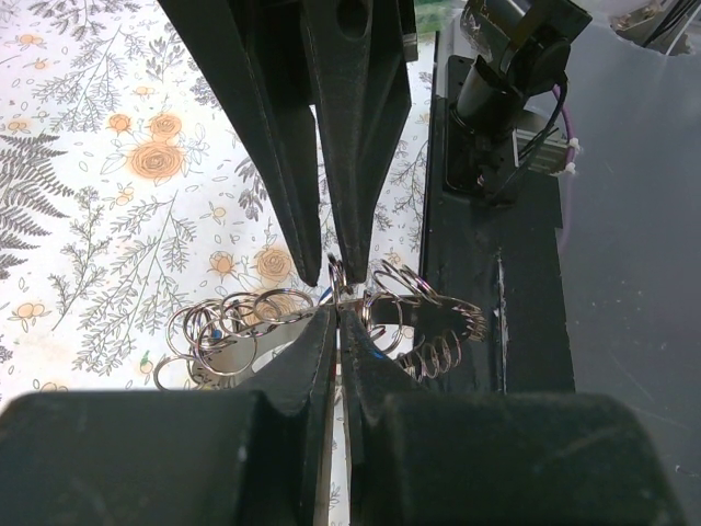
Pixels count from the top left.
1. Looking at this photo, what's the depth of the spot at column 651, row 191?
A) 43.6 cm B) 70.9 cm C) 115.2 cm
A
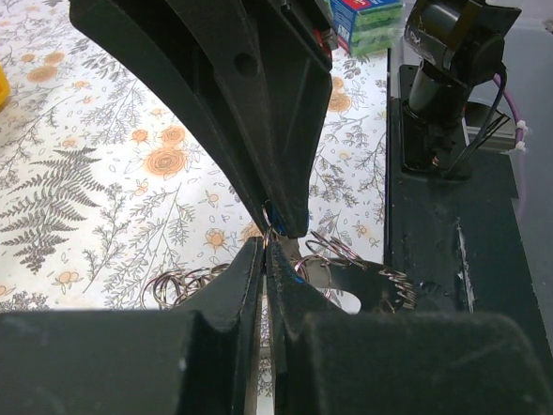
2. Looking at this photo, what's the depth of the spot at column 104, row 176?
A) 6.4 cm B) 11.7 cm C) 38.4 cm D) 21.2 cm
C
